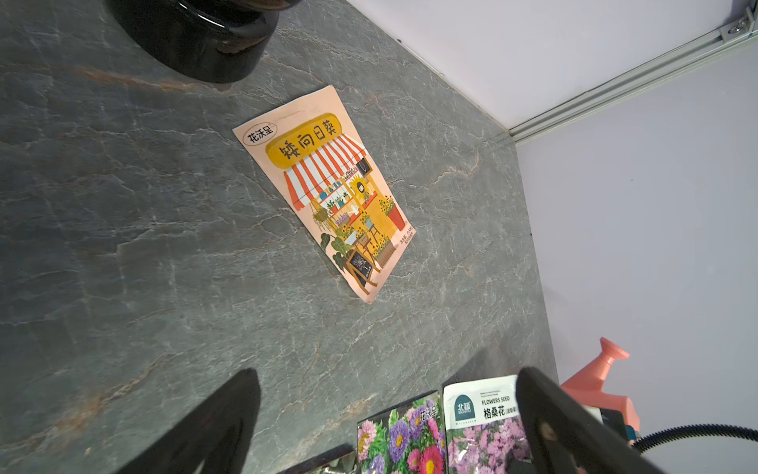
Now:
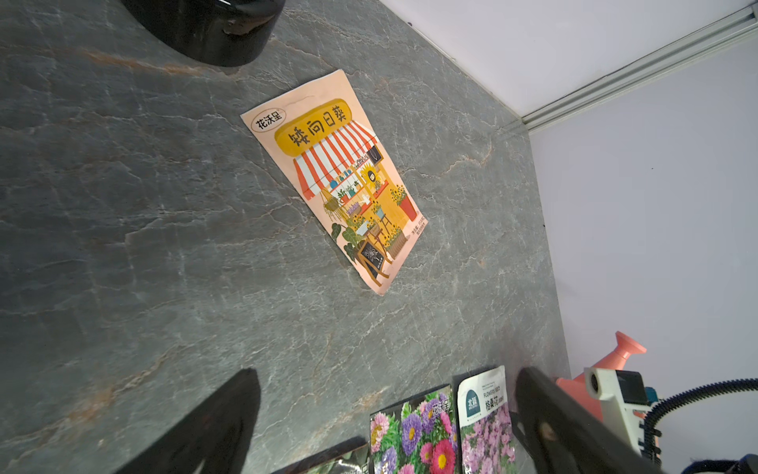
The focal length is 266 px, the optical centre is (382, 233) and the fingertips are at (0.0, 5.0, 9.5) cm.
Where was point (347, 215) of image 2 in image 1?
[336, 225]
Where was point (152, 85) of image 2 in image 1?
[146, 101]
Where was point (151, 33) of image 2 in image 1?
[147, 52]
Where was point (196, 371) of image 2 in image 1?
[184, 379]
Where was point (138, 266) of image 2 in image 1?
[129, 276]
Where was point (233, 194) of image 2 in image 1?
[224, 206]
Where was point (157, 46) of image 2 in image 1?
[152, 63]
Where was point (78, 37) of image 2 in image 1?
[75, 55]
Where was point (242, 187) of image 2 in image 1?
[234, 198]
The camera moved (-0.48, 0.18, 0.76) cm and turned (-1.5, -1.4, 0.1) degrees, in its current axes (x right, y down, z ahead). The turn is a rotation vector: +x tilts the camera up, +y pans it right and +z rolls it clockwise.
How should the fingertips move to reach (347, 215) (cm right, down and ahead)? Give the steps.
In image 1: (336, 225)
Lens distortion: small
Without the rotation = (336, 225) rotated by (1.5, 1.4, -0.1) degrees = (343, 218)
Parallax in x = 343 − 347 = -4 px, too small to triangulate
Depth ≈ 23.4 cm
Right of the camera = (x − centre x) × depth / focal length = (347 − 382) × 23.4 / 266 = -3.1 cm
Down from the camera = (y − centre y) × depth / focal length = (215 − 233) × 23.4 / 266 = -1.6 cm
From the fingertips = (right, down, depth) − fingertips = (-3.1, -1.6, 23.4) − (0.0, 5.0, 9.5) = (-3.1, -6.6, 13.9) cm
Between the fingers? no
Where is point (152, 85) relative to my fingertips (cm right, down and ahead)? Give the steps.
In image 1: (146, 101)
Lens distortion: small, but non-square pixels can throw off triangulation
Depth ≈ 15.9 cm
Right of the camera ≈ -13.8 cm
Down from the camera ≈ -8.3 cm
From the fingertips = (right, down, depth) − fingertips = (-13.8, -8.3, 15.9) − (0.0, 5.0, 9.5) = (-13.8, -13.3, 6.4) cm
Between the fingers? no
